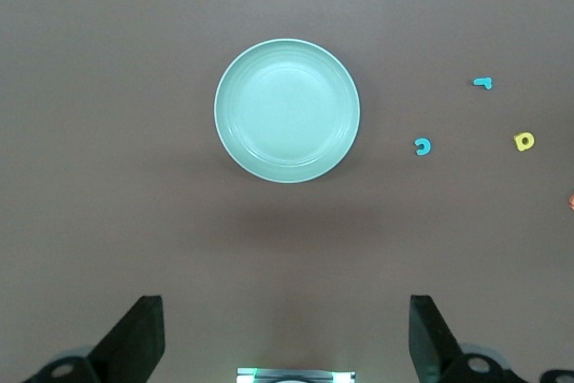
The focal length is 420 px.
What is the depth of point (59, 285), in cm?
64.9
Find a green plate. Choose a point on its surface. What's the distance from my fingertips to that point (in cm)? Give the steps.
Where the fingertips would meet: at (287, 304), depth ≈ 16.4 cm
Green plate: at (287, 111), depth ≈ 58.6 cm
Ahead = object depth - fingertip depth = 58.6 - 16.4 = 42.2 cm
Right of the fingertips ≈ -2.7 cm
Down from the fingertips ≈ -11.2 cm
Distance = sqrt(ahead^2 + right^2 + down^2) = sqrt(42.2^2 + (-2.7)^2 + (-11.2)^2) = 43.7 cm
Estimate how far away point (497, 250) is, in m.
0.641
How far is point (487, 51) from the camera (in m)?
0.577
